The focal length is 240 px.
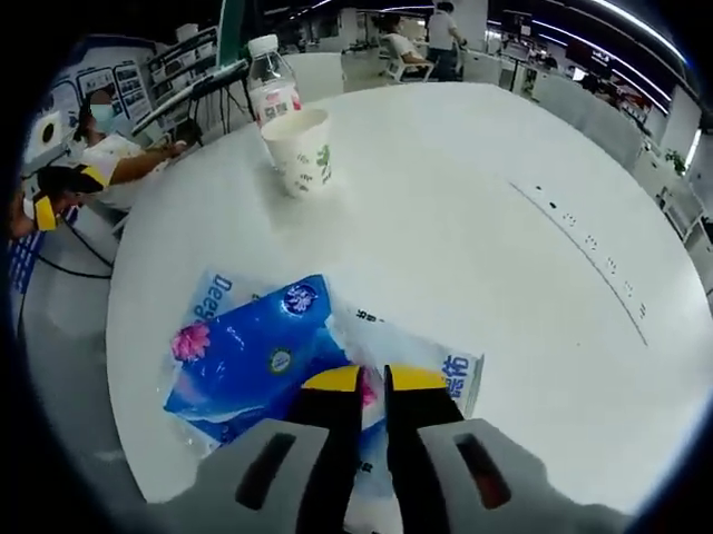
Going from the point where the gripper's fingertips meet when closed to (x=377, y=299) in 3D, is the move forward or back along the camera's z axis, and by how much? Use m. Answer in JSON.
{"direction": "forward", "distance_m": 0.043}

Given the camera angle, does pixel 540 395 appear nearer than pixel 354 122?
Yes

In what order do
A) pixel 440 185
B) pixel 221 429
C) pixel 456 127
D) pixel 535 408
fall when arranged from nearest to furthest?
pixel 221 429 < pixel 535 408 < pixel 440 185 < pixel 456 127

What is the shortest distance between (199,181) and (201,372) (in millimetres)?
308

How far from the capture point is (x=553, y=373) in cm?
12.4

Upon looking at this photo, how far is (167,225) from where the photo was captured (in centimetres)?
23.8

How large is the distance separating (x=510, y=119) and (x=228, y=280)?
1.943 feet

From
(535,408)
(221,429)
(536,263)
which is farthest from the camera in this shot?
(536,263)

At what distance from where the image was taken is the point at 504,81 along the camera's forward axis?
227.8cm

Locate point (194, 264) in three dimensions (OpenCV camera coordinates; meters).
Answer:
(-0.182, 0.004, 0.197)

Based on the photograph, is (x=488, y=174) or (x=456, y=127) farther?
(x=456, y=127)

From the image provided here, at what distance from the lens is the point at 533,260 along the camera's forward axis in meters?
0.182

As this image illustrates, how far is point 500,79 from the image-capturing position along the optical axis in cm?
226.4

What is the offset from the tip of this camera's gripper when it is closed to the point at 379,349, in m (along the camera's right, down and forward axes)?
(-0.005, 0.000, 0.010)

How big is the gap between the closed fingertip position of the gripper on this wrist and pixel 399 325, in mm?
34

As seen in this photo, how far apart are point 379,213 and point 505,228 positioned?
0.127 meters

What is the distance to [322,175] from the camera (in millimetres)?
218

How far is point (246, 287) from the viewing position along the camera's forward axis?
162mm

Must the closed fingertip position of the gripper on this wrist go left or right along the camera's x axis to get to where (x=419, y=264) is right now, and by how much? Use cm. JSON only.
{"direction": "right", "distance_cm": 3.0}

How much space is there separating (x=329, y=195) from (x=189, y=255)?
0.170m

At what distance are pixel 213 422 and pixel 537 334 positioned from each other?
9.09 inches

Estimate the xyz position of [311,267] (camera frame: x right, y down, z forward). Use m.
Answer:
(-0.046, 0.006, 0.189)

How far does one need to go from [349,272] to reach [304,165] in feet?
0.345

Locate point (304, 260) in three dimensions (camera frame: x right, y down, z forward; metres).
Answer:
(-0.053, 0.000, 0.193)

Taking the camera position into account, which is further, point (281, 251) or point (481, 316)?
point (281, 251)

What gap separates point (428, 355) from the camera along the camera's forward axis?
0.134 metres

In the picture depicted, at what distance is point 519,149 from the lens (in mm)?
304
